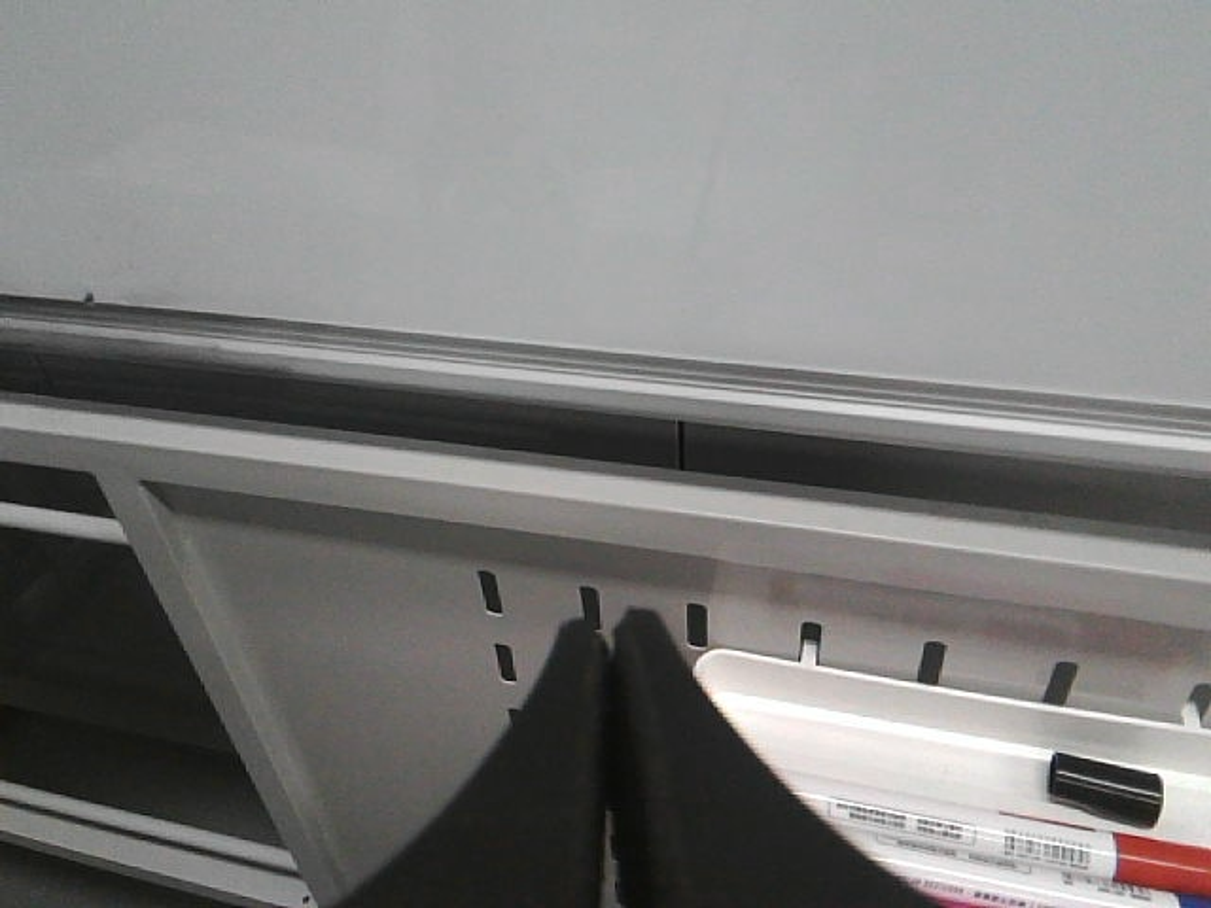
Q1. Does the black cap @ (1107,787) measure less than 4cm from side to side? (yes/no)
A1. yes

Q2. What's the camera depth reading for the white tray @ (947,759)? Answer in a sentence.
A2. The white tray @ (947,759) sits 32.0cm from the camera.

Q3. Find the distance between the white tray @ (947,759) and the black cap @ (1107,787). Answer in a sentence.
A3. Taking depth into account, the white tray @ (947,759) and the black cap @ (1107,787) are 4.9cm apart.

